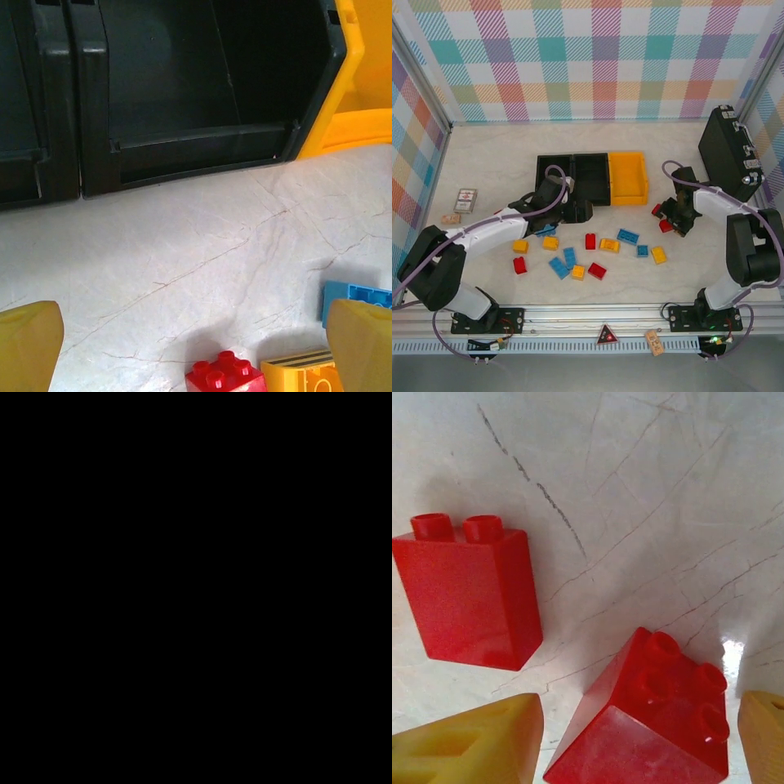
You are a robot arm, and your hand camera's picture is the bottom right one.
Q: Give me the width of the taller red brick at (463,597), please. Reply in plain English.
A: The taller red brick at (463,597) is approximately 3.5 cm in width.
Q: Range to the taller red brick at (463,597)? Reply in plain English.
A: From the lens, the taller red brick at (463,597) is about 8.5 cm away.
